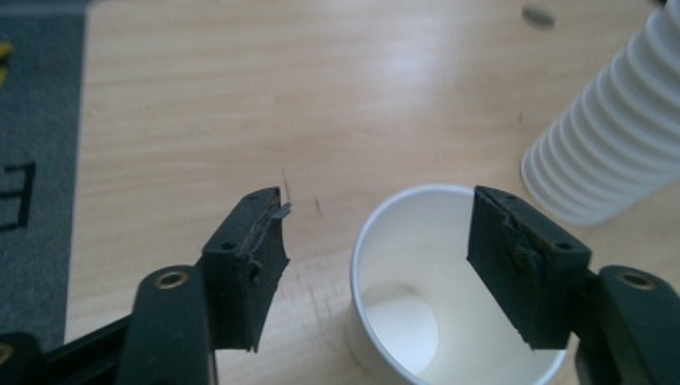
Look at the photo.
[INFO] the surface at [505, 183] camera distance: 310 millimeters.
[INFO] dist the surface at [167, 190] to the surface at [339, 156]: 137 millimeters.
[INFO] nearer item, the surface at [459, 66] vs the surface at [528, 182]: The surface at [528, 182].
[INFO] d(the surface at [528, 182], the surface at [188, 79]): 323 millimeters.
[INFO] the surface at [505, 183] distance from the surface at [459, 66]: 158 millimeters.
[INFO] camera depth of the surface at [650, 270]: 285 millimeters.
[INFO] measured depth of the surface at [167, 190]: 259 millimeters.
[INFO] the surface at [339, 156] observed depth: 298 millimeters.
